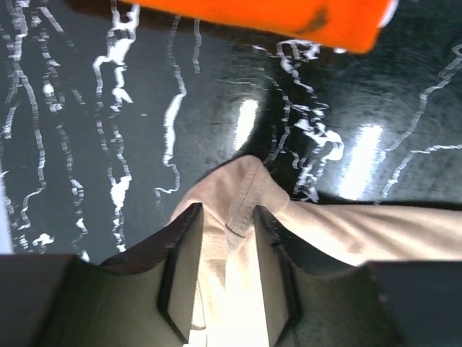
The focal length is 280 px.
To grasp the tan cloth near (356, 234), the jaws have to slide right.
